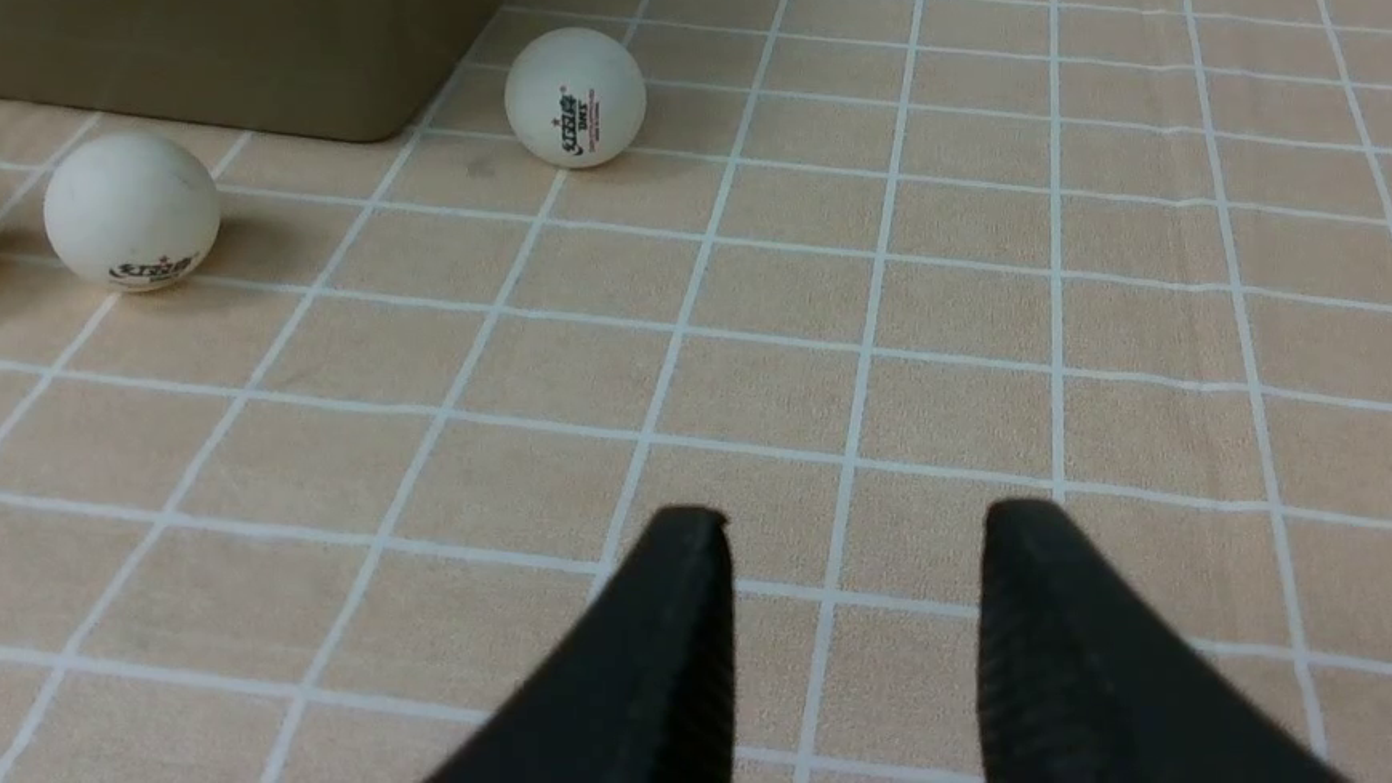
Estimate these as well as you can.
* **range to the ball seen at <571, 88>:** 40.1cm.
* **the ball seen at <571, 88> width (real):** 3.9cm.
